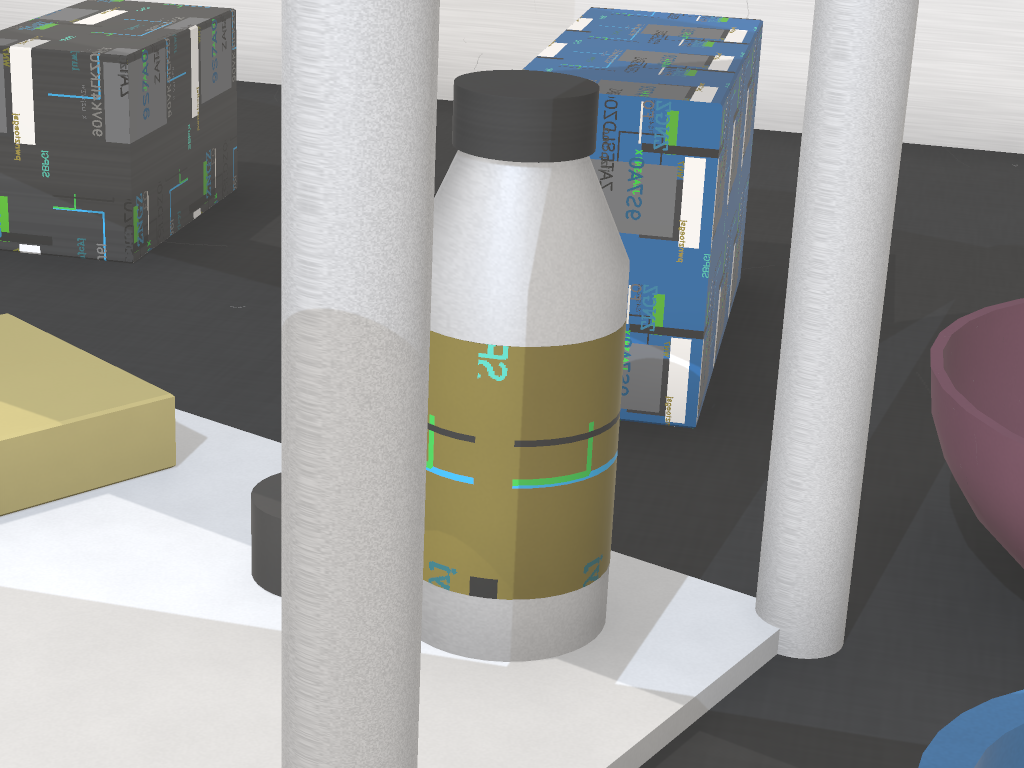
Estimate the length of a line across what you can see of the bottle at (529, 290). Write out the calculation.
True span ≈ 12.6 cm
Opposite edges: (519, 661), (536, 71)
Span in the image = √((536 − 519)² + (661 − 71)²) = 590 px
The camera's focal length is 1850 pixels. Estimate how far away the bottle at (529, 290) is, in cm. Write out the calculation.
Depth = focal length × true span ÷ span in the image = 1850 × 12.6 ÷ 590 = 39.5 cm
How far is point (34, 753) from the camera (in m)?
0.358
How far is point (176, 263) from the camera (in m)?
0.689
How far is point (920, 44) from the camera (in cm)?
92.3
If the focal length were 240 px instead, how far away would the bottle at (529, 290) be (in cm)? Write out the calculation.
Depth = focal length × true span ÷ span in the image = 240 × 12.6 ÷ 590 = 5.1 cm
